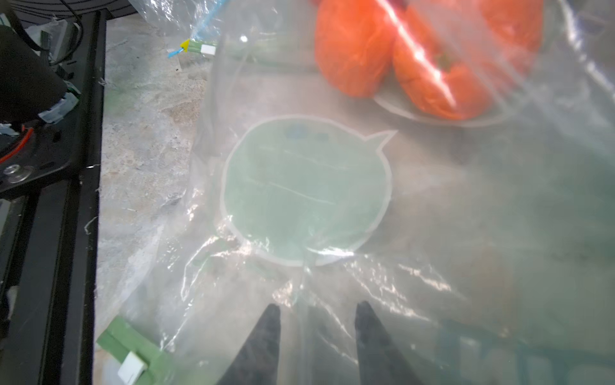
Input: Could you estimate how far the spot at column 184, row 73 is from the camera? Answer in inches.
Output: 9.9 inches
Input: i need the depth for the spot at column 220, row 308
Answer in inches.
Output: 4.7 inches
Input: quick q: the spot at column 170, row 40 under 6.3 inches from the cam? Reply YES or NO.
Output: NO
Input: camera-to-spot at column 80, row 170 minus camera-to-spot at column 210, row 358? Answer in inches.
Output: 2.8 inches
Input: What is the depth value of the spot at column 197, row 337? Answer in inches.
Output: 4.5 inches
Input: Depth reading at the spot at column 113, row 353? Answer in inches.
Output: 4.4 inches
